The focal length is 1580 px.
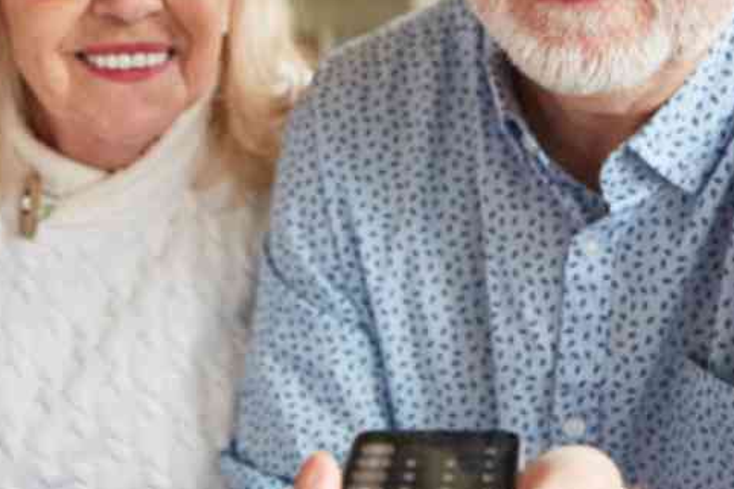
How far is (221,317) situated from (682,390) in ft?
1.27

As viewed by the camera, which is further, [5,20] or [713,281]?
[5,20]

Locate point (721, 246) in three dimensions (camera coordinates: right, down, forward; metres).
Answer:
(0.24, 0.00, 1.07)

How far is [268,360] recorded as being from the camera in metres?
1.15

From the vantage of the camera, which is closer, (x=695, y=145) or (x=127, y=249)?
(x=695, y=145)

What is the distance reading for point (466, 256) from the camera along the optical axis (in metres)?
1.14

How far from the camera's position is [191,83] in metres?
1.29

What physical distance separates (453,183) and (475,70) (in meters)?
0.09

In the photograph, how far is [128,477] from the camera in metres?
1.23

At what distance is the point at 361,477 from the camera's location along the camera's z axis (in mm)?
720

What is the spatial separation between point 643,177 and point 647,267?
6cm

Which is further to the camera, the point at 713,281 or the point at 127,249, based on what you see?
the point at 127,249

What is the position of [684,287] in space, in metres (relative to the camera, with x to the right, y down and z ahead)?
(0.21, 0.03, 1.07)

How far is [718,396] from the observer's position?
1.04 meters

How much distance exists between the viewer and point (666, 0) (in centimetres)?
101

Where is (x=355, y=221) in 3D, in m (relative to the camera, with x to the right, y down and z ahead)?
(-0.01, -0.02, 1.15)

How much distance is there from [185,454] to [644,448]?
36cm

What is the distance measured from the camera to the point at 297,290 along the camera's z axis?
3.79 feet

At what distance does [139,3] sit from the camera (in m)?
1.24

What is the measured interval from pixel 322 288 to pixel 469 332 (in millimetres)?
110

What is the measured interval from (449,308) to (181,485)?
27 centimetres
